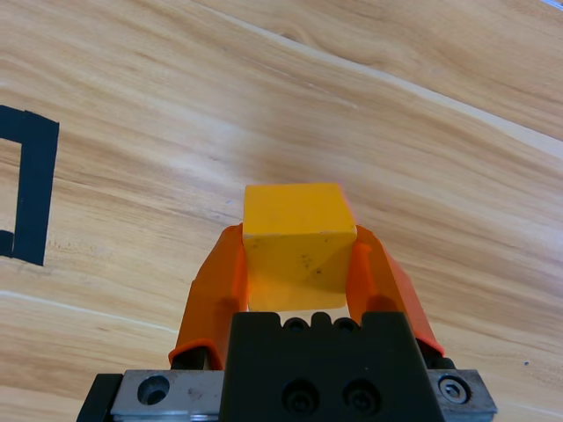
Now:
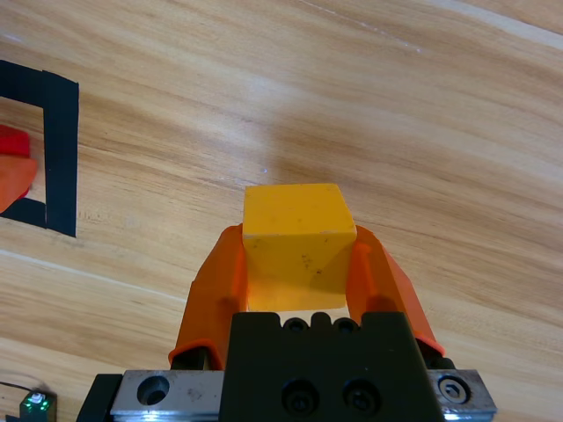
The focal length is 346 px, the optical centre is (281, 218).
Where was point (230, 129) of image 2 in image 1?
[199, 166]
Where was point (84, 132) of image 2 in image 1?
[60, 166]
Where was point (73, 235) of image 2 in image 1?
[40, 263]
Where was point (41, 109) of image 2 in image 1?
[20, 144]
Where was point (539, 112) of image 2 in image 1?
[449, 156]
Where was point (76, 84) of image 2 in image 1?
[57, 124]
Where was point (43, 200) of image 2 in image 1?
[12, 230]
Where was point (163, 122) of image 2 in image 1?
[138, 159]
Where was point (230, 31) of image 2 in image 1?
[202, 85]
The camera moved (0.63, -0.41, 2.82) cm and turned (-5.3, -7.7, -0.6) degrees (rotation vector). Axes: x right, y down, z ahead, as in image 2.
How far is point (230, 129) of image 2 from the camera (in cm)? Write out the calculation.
Same point in image 1: (199, 166)
Lens distortion: small
With the camera's turn undone = (199, 166) rotated by (5.3, 7.7, 0.6) degrees = (247, 134)
Parallax in x = 247 - 230 = 17 px
Pixels from centre = 247 - 281 = -34 px
Depth = (focal length * move right - pixels from centre * move ahead) / parallax = (346 * 0.63 - (-34) * 2.82) / 17 = (217.98 - (-95.88)) / 17 = 313.86 / 17 = 18.5 cm
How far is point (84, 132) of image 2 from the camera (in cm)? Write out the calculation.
Same point in image 1: (60, 166)
Lens distortion: small
With the camera's turn undone = (60, 166) rotated by (5.3, 7.7, 0.6) degrees = (118, 136)
Parallax in x = 118 - 84 = 34 px
Pixels from centre = 118 - 281 = -163 px
Depth = (focal length * move right - pixels from centre * move ahead) / parallax = (346 * 0.63 - (-163) * 2.82) / 34 = (217.98 - (-459.66)) / 34 = 677.64 / 34 = 19.9 cm
